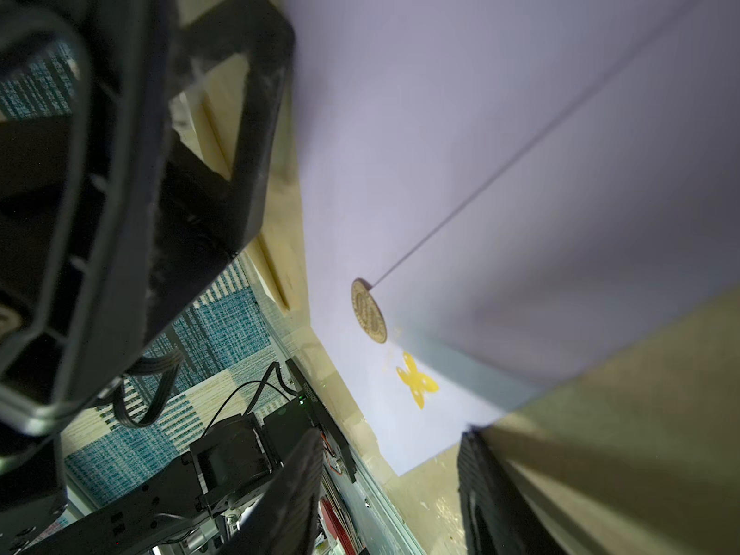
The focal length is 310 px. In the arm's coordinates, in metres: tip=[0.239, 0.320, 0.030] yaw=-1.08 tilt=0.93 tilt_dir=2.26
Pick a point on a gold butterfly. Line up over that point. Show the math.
Gold butterfly: at (419, 382)
Where the gripper would land: (445, 409)
Error right in the image ≈ -0.013 m
Error up in the image ≈ 0.000 m
Image right, in the arm's axes = (cos(yaw), sin(yaw)) = (cos(-1.08), sin(-1.08)) = (0.471, -0.882)
Image up, in the arm's axes = (-sin(yaw), cos(yaw)) = (0.882, 0.471)
Move = error right × image right + error up × image up = -0.013 × (0.471, -0.882) + 0.000 × (0.882, 0.471) = (-0.006, 0.011) m
Target = tip + move = (0.239, 0.320) + (-0.006, 0.011) = (0.233, 0.331) m
Length of the move = √((-0.006)² + 0.011²) = 0.013 m
Lined up before the move (within 0.02 m)? 0.013 < 0.02, so yes
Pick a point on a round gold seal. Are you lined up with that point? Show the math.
Round gold seal: at (367, 311)
Where the gripper would land: (445, 409)
Error right in the image ≈ -0.044 m
Error up in the image ≈ 0.010 m
Image right, in the arm's axes = (cos(yaw), sin(yaw)) = (cos(-1.08), sin(-1.08)) = (0.471, -0.882)
Image up, in the arm's axes = (-sin(yaw), cos(yaw)) = (0.882, 0.471)
Move = error right × image right + error up × image up = -0.044 × (0.471, -0.882) + 0.010 × (0.882, 0.471) = (-0.012, 0.044) m
Target = tip + move = (0.239, 0.320) + (-0.012, 0.044) = (0.227, 0.364) m
Length of the move = √((-0.012)² + 0.044²) = 0.046 m
Lined up (within 0.02 m)? 0.046 ≥ 0.02, so no
